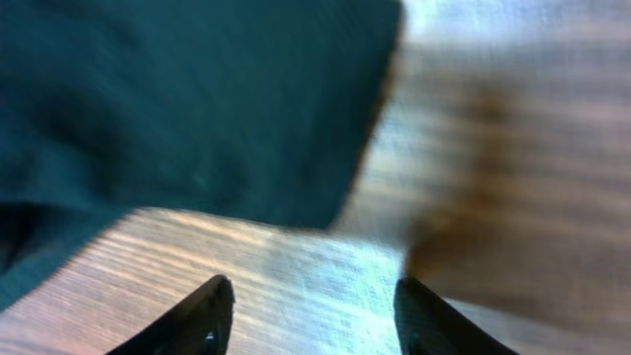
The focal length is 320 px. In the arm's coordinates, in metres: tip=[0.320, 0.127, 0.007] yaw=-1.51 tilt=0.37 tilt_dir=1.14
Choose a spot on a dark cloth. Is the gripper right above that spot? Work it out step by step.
Dark cloth: pixel (187, 104)
Where the gripper would land: (329, 263)
Offset right in the picture ~ -0.054 m
Offset up in the picture ~ 0.054 m
Picture right, in the arm's axes = (cos(yaw), sin(yaw)) = (cos(-1.51), sin(-1.51)) = (0.061, -0.998)
Picture up, in the arm's axes = (-sin(yaw), cos(yaw)) = (0.998, 0.061)
Move = offset right * picture right + offset up * picture up = -0.054 * (0.061, -0.998) + 0.054 * (0.998, 0.061) = (0.051, 0.057) m
Target = tip + move = (0.320, 0.127) + (0.051, 0.057) = (0.371, 0.184) m
Length of the move = sqrt(0.051**2 + 0.057**2) = 0.076 m
Lined up (within 0.02 m)? 0.076 >= 0.02, so no
